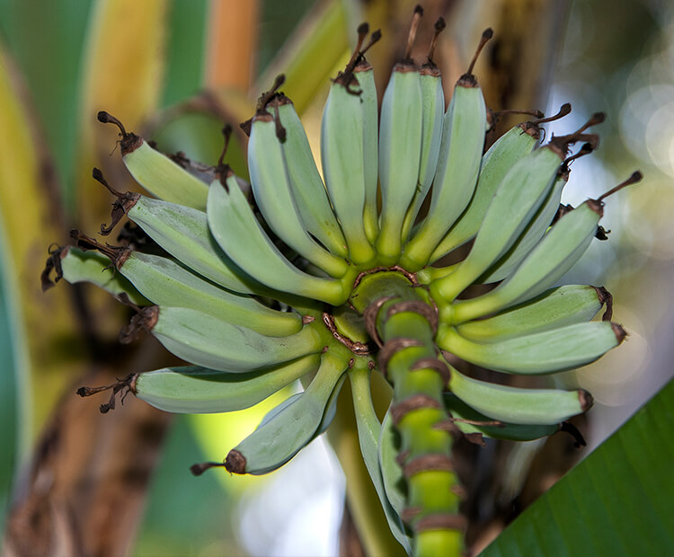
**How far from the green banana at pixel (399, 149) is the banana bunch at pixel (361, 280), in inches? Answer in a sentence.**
The 3D distance between the banana bunch at pixel (361, 280) and the green banana at pixel (399, 149) comes to 3.0 in.

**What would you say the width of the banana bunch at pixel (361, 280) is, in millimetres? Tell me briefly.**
The banana bunch at pixel (361, 280) measures 313 mm across.

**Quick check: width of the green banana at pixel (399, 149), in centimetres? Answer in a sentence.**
The true width of the green banana at pixel (399, 149) is 2.3 cm.

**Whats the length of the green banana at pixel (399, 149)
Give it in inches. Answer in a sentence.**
In real life, the green banana at pixel (399, 149) is about 5.6 in long.

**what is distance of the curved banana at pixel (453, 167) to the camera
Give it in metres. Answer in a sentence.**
The camera sees the curved banana at pixel (453, 167) at a depth of 0.556 m.

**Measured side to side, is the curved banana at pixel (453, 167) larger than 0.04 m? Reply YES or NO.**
NO

